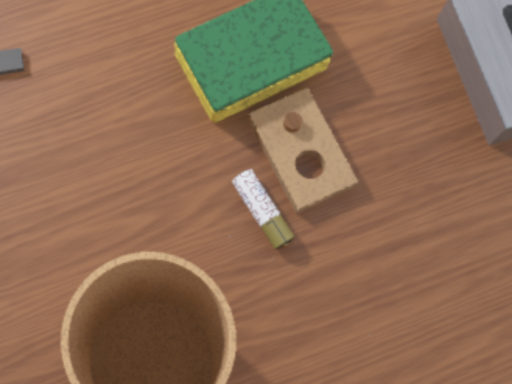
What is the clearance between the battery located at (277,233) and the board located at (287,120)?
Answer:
1.0 cm
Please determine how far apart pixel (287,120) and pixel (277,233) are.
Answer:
7.1 cm
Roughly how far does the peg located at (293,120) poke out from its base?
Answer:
0.8 cm
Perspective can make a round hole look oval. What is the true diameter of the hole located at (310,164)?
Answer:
1.9 cm
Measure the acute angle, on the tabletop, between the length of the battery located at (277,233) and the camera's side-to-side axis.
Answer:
58 deg
